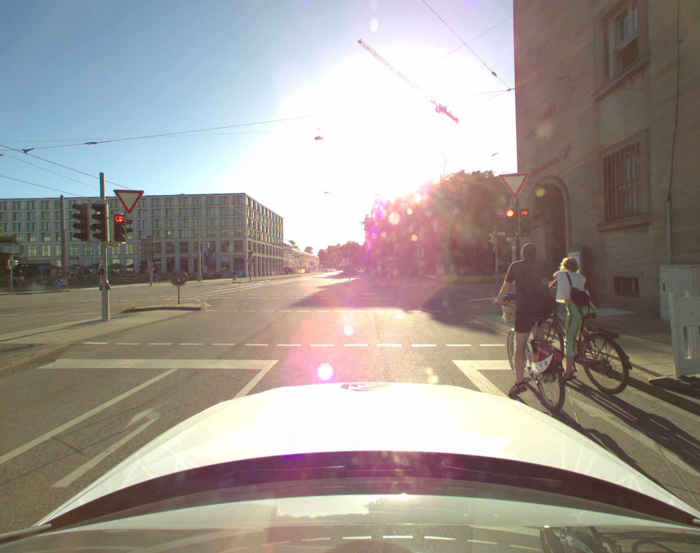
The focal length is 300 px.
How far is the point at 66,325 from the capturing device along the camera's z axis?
353 inches

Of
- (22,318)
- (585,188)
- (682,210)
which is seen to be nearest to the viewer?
(682,210)

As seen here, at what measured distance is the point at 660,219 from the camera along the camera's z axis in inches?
284

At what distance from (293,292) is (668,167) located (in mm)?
17963

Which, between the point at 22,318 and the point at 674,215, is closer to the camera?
the point at 674,215

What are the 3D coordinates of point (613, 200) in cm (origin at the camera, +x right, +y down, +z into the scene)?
(791, -225, 870)

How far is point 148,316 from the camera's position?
1016 cm

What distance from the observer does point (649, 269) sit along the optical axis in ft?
24.9

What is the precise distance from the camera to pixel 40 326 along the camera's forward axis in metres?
9.10

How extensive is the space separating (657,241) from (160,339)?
12.3 metres

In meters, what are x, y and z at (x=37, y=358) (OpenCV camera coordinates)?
(-5.57, 1.44, 5.66)

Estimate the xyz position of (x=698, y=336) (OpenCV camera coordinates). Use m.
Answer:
(4.22, 0.72, 3.51)

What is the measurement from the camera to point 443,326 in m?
8.31

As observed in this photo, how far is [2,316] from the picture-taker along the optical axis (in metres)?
11.9

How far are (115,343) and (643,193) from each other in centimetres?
1334

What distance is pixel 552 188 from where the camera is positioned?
12.4 metres

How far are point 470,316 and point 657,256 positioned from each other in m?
5.00

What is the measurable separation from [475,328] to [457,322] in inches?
38.7

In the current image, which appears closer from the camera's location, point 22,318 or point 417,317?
point 417,317

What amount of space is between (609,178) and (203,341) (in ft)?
39.6

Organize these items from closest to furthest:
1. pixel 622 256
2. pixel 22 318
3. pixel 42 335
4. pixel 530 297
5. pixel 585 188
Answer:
1. pixel 530 297
2. pixel 42 335
3. pixel 622 256
4. pixel 585 188
5. pixel 22 318

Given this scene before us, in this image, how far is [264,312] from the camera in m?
11.0

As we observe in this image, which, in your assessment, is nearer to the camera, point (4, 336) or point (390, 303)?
point (4, 336)
